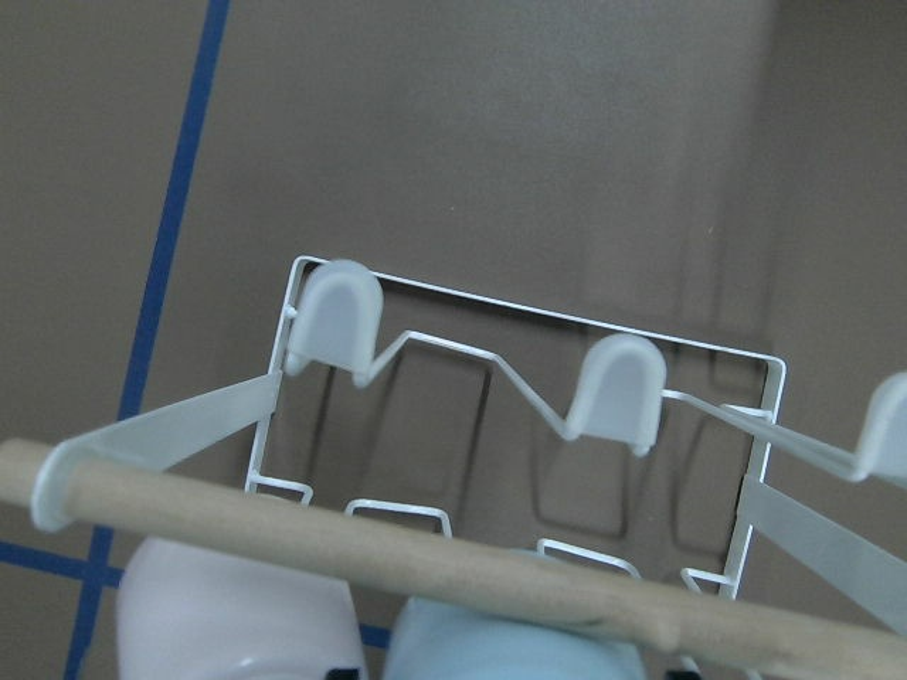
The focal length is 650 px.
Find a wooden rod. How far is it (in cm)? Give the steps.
Location: (379, 556)
Endpoints: (480, 609), (494, 547)
Span in the image = √((494 − 480)² + (609 − 547)²) = 64 px
Real span ≈ 1.3 cm
Distance from the camera = focal length × real span / span in the image = 650 × 1.3 / 64 = 13.2 cm
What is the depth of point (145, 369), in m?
0.311
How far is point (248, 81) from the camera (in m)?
0.308
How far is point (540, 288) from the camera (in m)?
0.308
